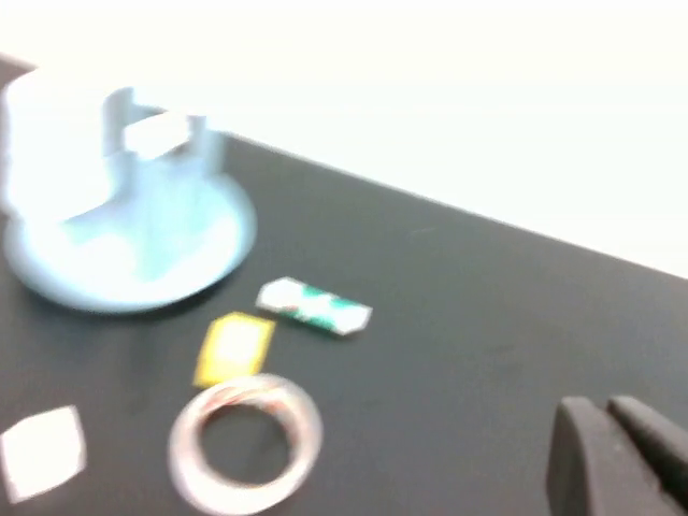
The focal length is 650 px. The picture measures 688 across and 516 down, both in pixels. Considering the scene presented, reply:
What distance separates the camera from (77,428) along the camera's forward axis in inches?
17.51

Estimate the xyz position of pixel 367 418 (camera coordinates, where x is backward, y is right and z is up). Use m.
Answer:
(-0.500, 0.024, -0.117)

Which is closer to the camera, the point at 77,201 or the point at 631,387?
the point at 77,201

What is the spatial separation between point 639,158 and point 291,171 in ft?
1.147

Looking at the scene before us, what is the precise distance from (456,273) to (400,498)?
0.247m

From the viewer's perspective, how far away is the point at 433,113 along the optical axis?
67.6 cm

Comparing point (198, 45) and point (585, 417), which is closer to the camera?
point (585, 417)

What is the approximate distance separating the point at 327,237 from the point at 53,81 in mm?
274

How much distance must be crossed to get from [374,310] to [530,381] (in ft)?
0.483

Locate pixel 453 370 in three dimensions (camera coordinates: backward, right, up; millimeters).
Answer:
(-553, 100, -88)

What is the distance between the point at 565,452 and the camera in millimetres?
105

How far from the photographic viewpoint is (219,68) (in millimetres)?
708

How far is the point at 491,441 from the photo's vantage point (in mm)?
513

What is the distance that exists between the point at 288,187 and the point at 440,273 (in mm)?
178

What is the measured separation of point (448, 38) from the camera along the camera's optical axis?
622mm

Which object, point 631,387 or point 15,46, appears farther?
point 15,46

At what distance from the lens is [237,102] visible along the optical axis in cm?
72.8

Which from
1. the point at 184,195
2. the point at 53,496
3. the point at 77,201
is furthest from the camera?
the point at 184,195

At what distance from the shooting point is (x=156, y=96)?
73.6 cm

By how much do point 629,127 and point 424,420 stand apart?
35.5 centimetres

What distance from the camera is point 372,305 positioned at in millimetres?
583

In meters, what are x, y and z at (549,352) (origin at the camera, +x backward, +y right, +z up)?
(-0.594, 0.195, -0.078)

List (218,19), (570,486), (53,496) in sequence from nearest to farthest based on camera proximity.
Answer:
1. (570,486)
2. (53,496)
3. (218,19)
